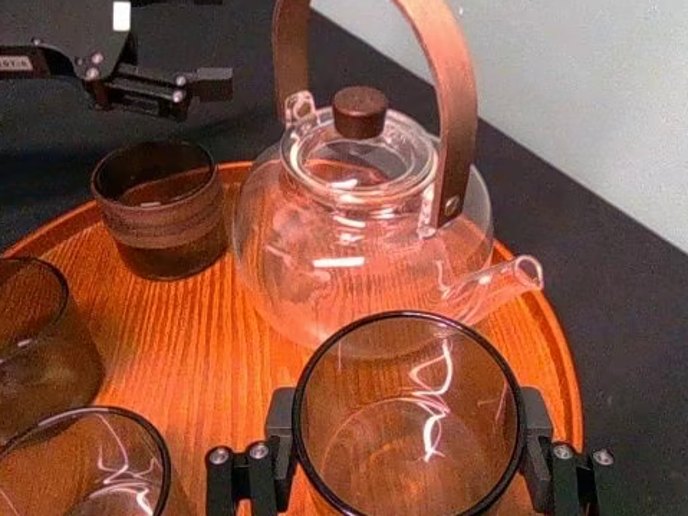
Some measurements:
depth at the point at (608,260): 36 cm
the point at (230,190) ↔ the point at (608,260) distance: 26 cm
the point at (230,190) observed depth: 41 cm
depth to the point at (362,79): 55 cm
measured depth of the point at (520,194): 41 cm
depth of the point at (415,157): 27 cm
